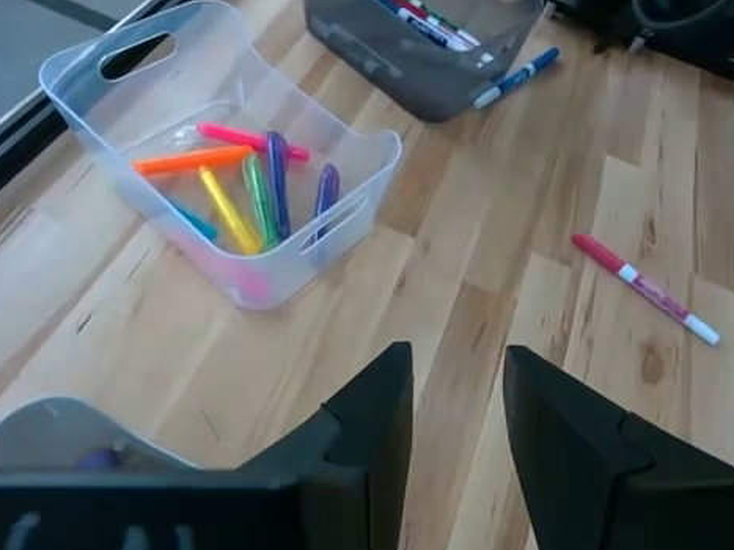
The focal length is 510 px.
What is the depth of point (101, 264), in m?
0.332
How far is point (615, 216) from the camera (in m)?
0.442
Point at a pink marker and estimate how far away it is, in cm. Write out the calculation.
Position in the image: (587, 244)
Opposite edges: (575, 235), (718, 341)
Size in the image = sqrt((718 - 575)^2 + (341 - 235)^2) = 178 px
Physical size: about 13.6 cm
Depth = focal length * physical size / size in the image = 510 * 13.6 / 178 = 39.0 cm
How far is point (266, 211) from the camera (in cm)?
36.3
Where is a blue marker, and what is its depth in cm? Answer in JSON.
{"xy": [517, 79], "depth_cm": 49.4}
